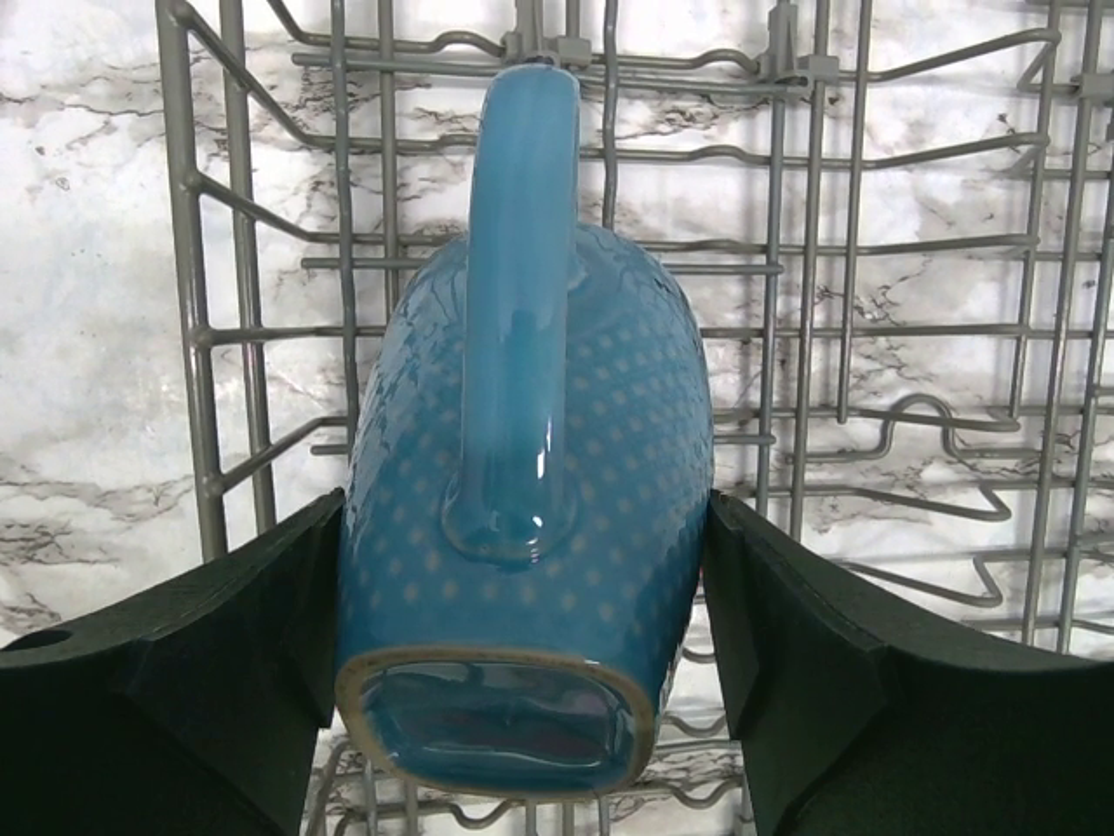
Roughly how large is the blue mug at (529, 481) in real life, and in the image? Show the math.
Physical size: about 10.9 cm
Edges: (485, 793), (578, 149)
Size in the image = sqrt((578 - 485)^2 + (793 - 149)^2) = 651 px
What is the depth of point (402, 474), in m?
0.106
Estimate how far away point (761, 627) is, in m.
0.103
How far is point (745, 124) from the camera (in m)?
0.230
